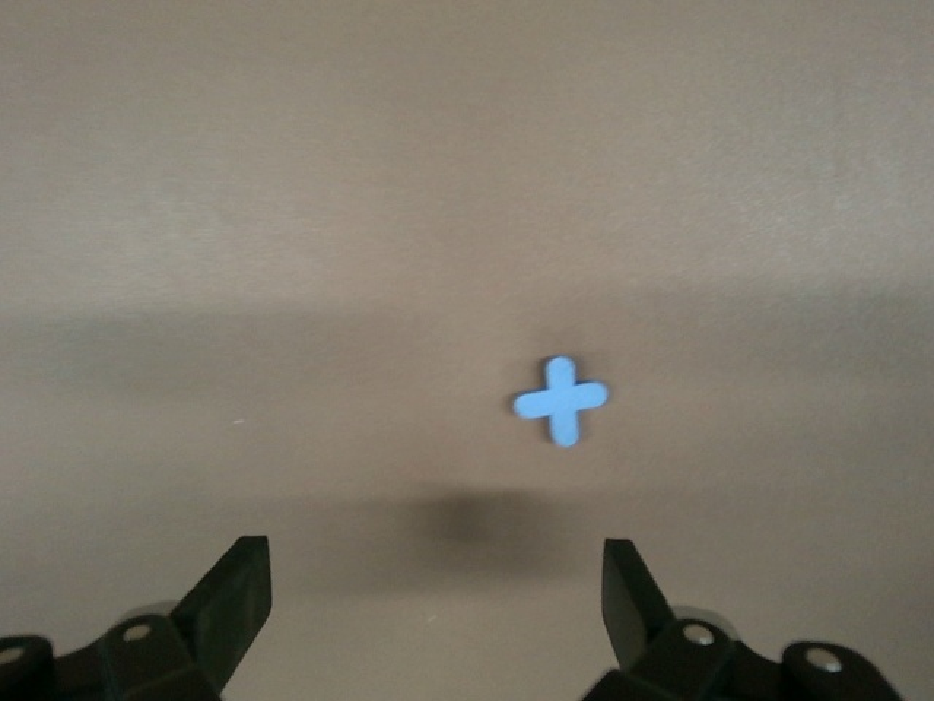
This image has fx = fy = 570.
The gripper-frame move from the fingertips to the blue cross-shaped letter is 4 centimeters right, 5 centimeters up and 3 centimeters forward.
